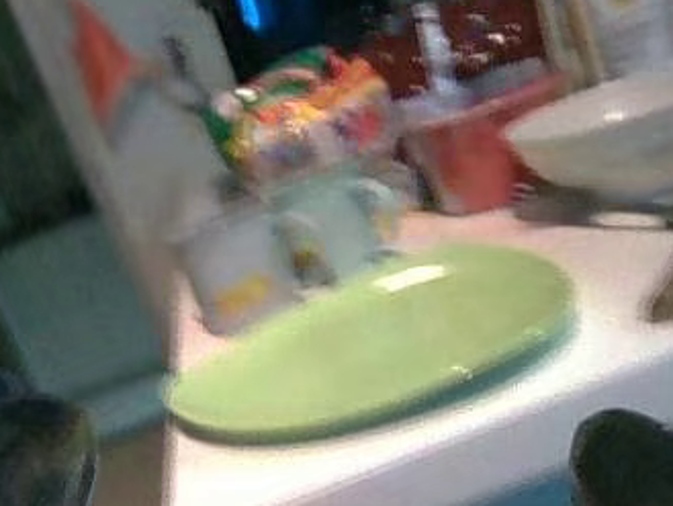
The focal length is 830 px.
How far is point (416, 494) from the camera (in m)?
0.357
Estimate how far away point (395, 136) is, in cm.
73.7
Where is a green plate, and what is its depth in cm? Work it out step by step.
Pixel: (438, 324)
Edge pixels: (171, 411), (569, 281)
Span in pixels = √((569 − 171)² + (411 − 281)²) = 419 px
Physical span ≈ 22.5 cm
Depth = focal length × physical span ÷ span in pixels = 830 × 22.5 ÷ 419 = 44.6 cm
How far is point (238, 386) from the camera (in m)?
0.497
